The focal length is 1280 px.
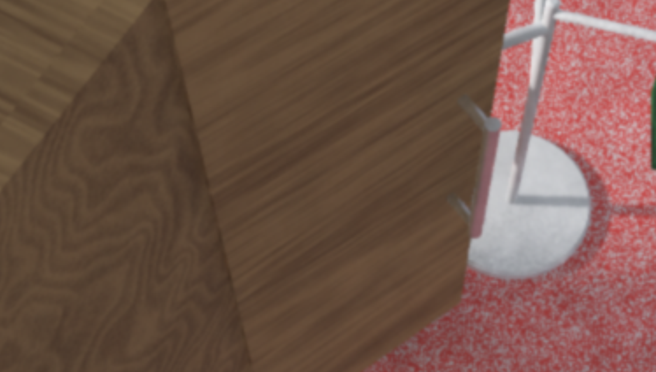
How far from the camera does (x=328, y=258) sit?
2.855 feet

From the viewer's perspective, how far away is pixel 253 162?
2.288ft

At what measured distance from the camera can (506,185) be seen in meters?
1.187

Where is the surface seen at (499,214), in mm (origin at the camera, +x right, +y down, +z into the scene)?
(158, 27, 1173)

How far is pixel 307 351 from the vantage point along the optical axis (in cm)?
98.9

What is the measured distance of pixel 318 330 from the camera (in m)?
0.967

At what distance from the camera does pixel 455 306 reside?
114.2 cm

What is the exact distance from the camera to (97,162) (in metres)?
0.564

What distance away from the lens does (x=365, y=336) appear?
1048mm

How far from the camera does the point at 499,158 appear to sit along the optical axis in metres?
1.200
